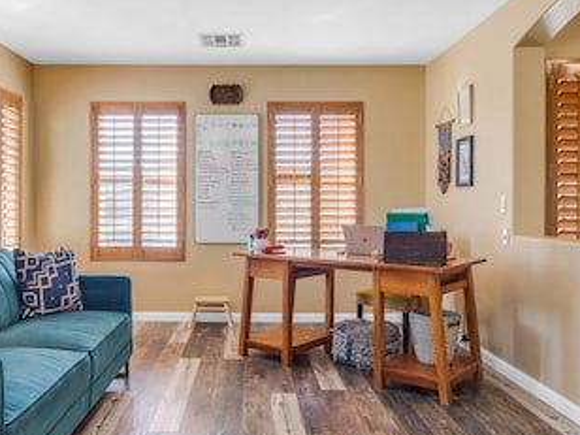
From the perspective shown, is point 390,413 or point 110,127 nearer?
point 390,413

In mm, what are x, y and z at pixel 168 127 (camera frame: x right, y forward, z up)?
(-1160, 5347, 857)

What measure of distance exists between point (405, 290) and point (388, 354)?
766 mm

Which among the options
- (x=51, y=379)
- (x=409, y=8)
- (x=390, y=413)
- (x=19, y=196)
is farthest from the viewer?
(x=19, y=196)

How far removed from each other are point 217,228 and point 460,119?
7.61 feet

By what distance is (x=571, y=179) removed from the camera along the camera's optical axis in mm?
4011

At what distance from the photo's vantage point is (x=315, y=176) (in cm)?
550

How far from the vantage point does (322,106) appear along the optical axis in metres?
5.49

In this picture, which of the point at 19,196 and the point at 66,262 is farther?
the point at 19,196

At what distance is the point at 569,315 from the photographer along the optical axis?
328cm

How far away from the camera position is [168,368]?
3.98 metres

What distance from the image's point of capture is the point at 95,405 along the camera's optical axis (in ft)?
10.2

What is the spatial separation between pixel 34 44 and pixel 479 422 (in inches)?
166

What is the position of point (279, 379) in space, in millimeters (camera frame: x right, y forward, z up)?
(-81, 3812, -1056)

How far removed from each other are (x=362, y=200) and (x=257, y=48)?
5.71 feet

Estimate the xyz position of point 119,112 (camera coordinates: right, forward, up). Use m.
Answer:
(-1.62, 5.31, 1.00)

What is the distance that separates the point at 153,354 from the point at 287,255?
1.27 meters

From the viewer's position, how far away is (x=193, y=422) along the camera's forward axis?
3.02 meters

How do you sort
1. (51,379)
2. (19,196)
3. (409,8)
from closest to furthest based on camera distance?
(51,379)
(409,8)
(19,196)

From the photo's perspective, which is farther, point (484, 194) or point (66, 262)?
point (484, 194)

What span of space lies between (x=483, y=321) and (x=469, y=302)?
66 cm

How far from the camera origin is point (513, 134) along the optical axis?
3.72 metres

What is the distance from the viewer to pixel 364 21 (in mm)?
4180
